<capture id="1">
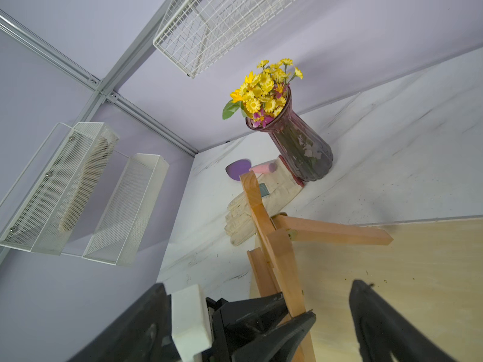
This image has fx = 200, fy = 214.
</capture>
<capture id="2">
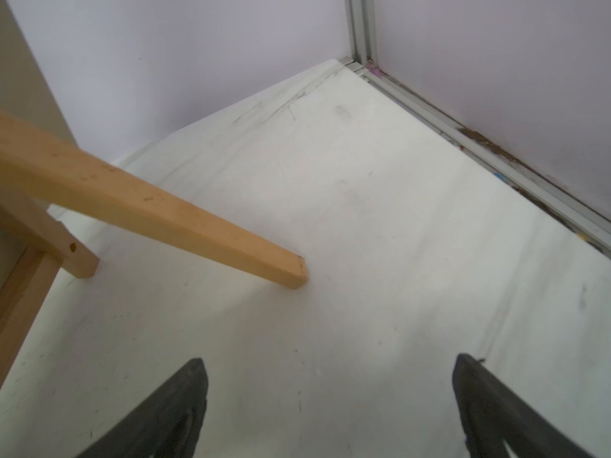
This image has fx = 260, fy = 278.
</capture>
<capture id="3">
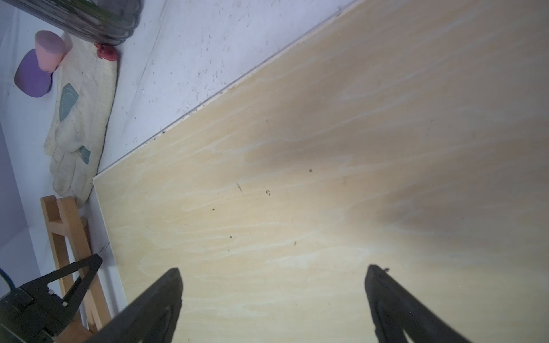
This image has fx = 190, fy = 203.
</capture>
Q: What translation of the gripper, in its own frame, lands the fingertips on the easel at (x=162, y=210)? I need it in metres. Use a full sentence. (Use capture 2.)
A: To bring the fingertips to the easel at (x=162, y=210), the gripper must move 0.074 metres left, 0.042 metres up and 0.042 metres forward.
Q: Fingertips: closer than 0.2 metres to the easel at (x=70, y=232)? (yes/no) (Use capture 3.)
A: no
